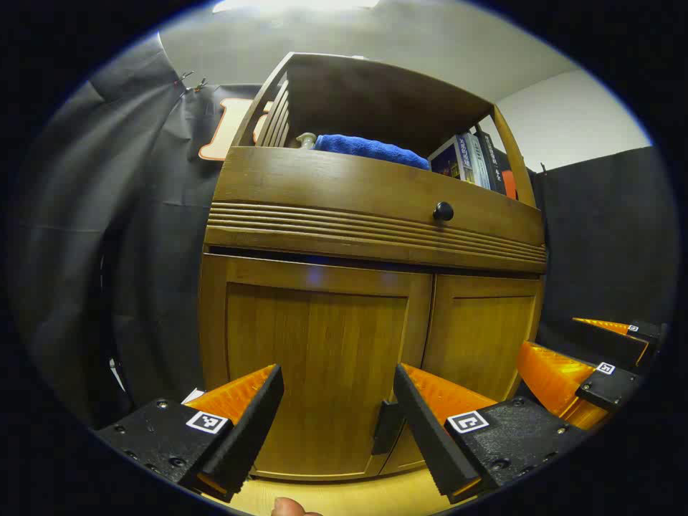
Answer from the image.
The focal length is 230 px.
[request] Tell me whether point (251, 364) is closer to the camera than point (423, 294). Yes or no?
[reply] yes
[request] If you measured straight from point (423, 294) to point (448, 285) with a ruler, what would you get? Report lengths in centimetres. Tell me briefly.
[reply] Best guess: 4.6 centimetres.
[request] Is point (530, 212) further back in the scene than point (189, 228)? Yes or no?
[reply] no
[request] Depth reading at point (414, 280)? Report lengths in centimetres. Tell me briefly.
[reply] Around 26.9 centimetres.
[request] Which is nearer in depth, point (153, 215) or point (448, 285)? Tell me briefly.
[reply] Point (448, 285) is nearer.
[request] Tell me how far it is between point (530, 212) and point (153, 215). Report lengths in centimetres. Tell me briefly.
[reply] That's roughly 91.5 centimetres.
